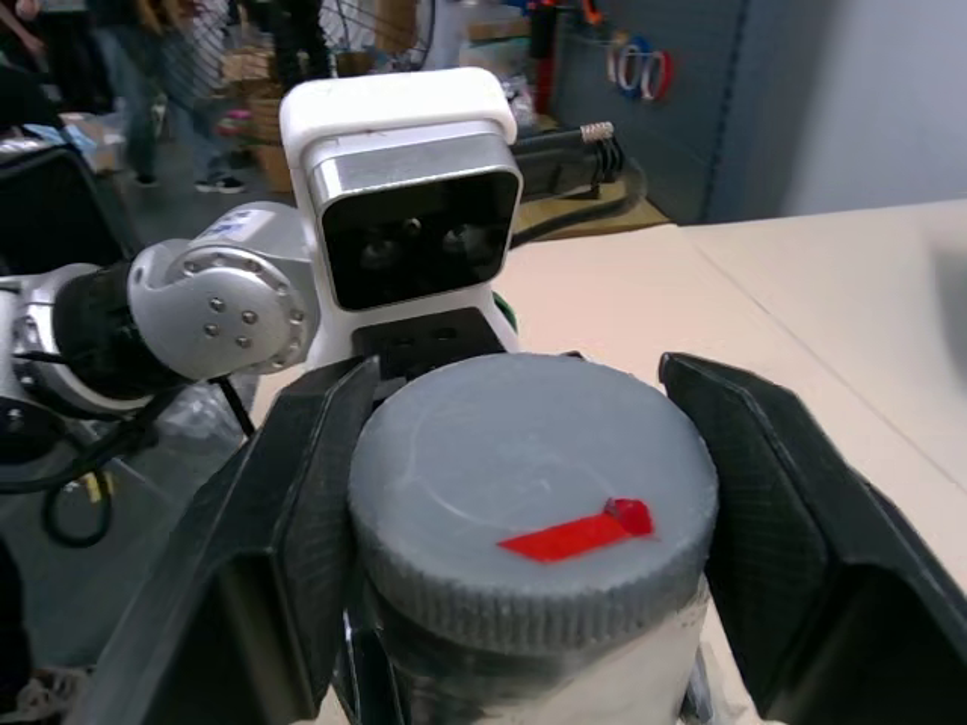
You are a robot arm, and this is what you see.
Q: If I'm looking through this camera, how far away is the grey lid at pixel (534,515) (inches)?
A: 2.7 inches.
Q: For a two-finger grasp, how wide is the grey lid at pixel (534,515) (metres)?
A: 0.044 metres.
